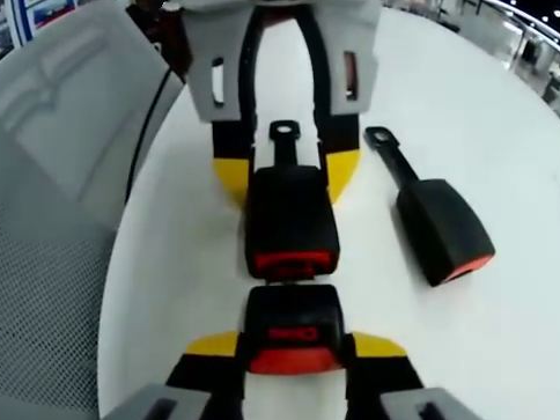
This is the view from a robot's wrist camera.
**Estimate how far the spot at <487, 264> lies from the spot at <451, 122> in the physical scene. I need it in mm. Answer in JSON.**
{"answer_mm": 197}

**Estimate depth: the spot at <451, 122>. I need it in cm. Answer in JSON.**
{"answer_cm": 24.1}

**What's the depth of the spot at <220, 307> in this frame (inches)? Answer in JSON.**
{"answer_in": 5.2}

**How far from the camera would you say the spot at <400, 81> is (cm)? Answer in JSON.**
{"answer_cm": 29.9}

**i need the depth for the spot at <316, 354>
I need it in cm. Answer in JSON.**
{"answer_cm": 9.7}

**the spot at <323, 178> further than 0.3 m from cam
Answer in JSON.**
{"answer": false}

